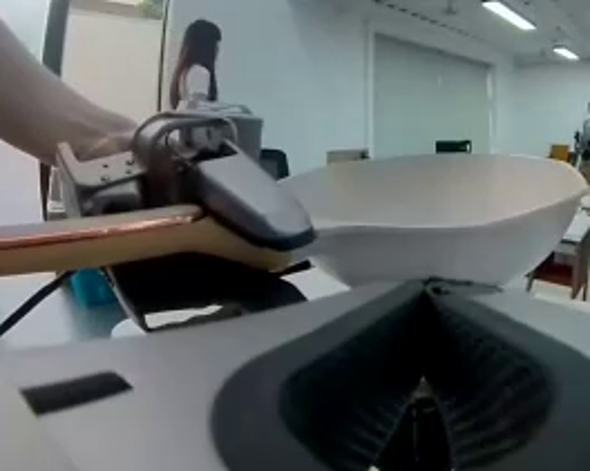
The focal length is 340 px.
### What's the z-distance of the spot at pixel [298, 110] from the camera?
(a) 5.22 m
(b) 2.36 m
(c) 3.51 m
(c)

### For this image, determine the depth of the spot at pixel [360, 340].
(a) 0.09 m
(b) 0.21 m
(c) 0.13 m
(a)

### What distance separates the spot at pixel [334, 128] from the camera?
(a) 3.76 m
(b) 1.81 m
(a)

